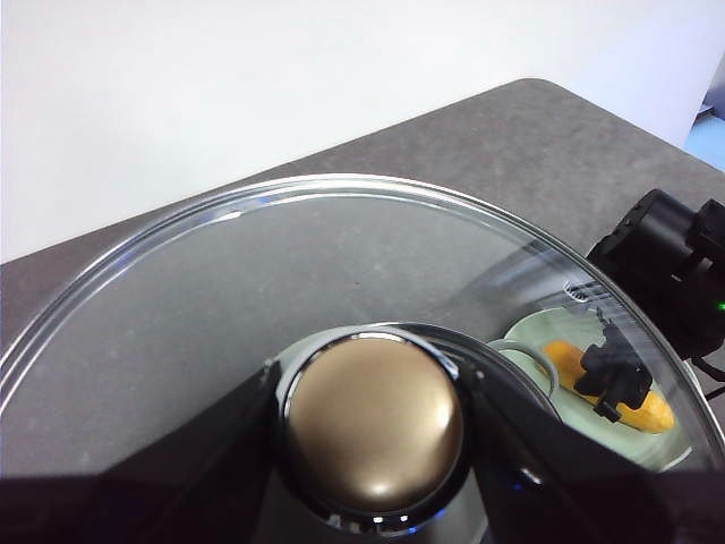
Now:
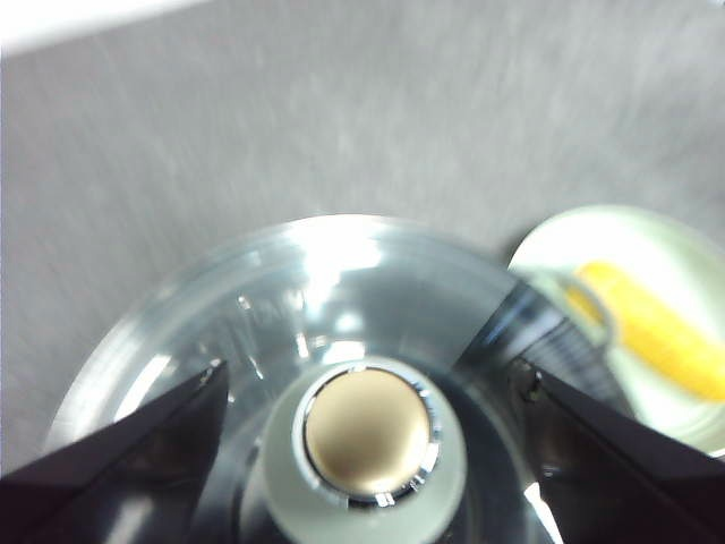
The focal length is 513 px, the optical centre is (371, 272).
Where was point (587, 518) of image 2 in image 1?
on the gripper
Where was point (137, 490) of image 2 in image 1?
on the gripper
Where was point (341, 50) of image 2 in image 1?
hidden
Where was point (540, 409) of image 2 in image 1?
on the gripper
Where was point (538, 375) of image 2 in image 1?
on the gripper
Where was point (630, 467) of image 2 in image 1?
on the gripper
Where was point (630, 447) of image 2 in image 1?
on the gripper
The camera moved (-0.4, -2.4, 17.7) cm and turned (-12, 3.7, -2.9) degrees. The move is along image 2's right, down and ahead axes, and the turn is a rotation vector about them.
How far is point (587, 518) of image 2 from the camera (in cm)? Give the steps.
Same point in image 1: it moves with the camera, so can't triangulate
Estimated depth: about 9.6 cm
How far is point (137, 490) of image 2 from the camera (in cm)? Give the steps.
Same point in image 1: it moves with the camera, so can't triangulate
Estimated depth: about 8.7 cm
